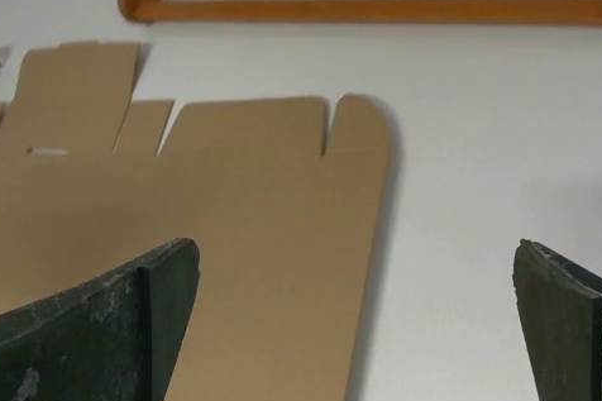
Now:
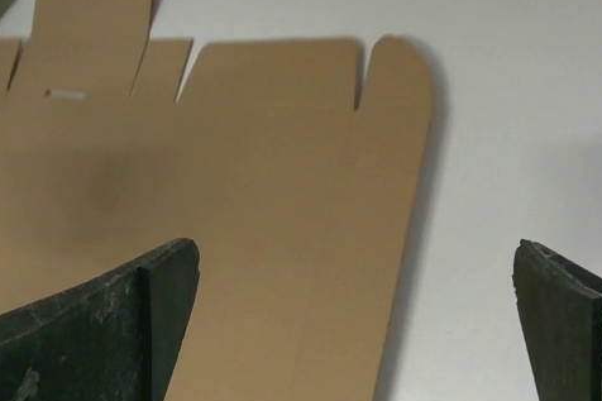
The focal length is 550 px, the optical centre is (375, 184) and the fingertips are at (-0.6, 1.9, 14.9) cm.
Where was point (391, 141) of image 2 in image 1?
[354, 181]
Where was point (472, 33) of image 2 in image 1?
[420, 92]
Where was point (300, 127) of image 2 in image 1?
[273, 172]
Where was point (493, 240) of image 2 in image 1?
[451, 264]
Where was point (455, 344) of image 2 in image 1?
[416, 360]
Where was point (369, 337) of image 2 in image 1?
[339, 357]
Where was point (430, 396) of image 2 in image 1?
out of view
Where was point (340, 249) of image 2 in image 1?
[311, 277]
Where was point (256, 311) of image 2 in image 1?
[233, 337]
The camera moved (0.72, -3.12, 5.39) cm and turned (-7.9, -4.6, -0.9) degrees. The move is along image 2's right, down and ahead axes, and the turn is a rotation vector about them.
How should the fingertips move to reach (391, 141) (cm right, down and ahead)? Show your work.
In image 1: (354, 181)
Lens distortion: small
Without the rotation = (354, 181) rotated by (7.9, 4.6, 0.9) degrees = (399, 105)
Parallax in y = 105 - 141 = -36 px
Pixels from centre = 105 - 184 = -79 px
Depth = (focal length * move down - pixels from centre * move ahead) / parallax = (550 * (-3.12) - (-79) * 5.39) / (-36) = (-1716 - (-425.81)) / (-36) = -1290.19 / (-36) = 35.8 cm
Right of the camera = (x - centre x) * depth / focal length = (391 - 375) * 35.8 / 550 = 1.0 cm
Down from the camera = (y - centre y) * depth / focal length = (141 - 184) * 35.8 / 550 = -2.8 cm
Offset = (right, down, depth) - fingertips = (1.0, -2.8, 35.8) - (-0.6, 1.9, 14.9) = (1.6, -4.7, 20.9) cm
Would the fingertips close on that exact spot? no
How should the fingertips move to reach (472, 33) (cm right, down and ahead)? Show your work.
In image 1: (420, 92)
Lens distortion: small
Without the rotation = (420, 92) rotated by (7.9, 4.6, 0.9) degrees = (469, 11)
Parallax in y = 11 - 33 = -22 px
Pixels from centre = 11 - 184 = -173 px
Depth = (focal length * move down - pixels from centre * move ahead) / parallax = (550 * (-3.12) - (-173) * 5.39) / (-22) = (-1716 - (-932.47)) / (-22) = -783.53 / (-22) = 35.6 cm
Right of the camera = (x - centre x) * depth / focal length = (472 - 375) * 35.6 / 550 = 6.3 cm
Down from the camera = (y - centre y) * depth / focal length = (33 - 184) * 35.6 / 550 = -9.8 cm
Offset = (right, down, depth) - fingertips = (6.3, -9.8, 35.6) - (-0.6, 1.9, 14.9) = (6.9, -11.7, 20.7) cm
Would the fingertips close on that exact spot? no
